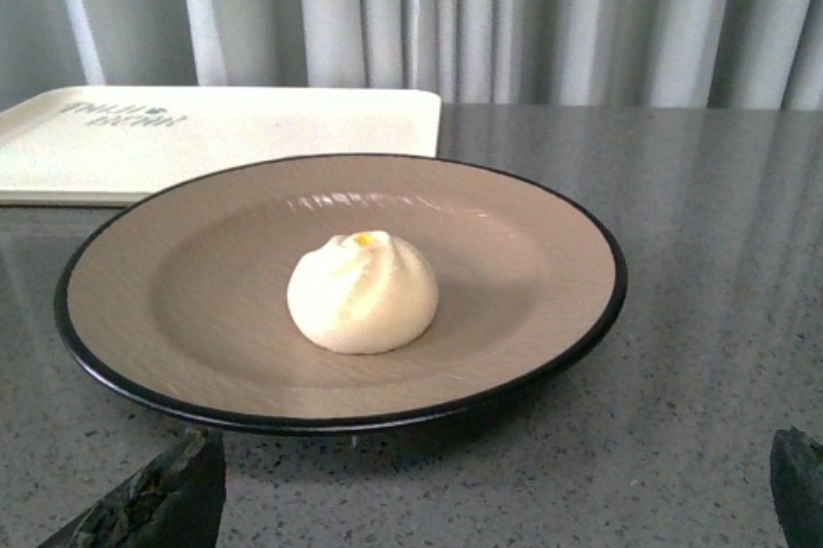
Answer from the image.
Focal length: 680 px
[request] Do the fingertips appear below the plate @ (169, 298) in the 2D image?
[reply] Yes.
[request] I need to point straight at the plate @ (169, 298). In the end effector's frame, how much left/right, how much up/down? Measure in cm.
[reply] Go 11.7cm left and 7.2cm down.
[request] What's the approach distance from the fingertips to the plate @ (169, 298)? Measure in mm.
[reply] Looks like 167mm.
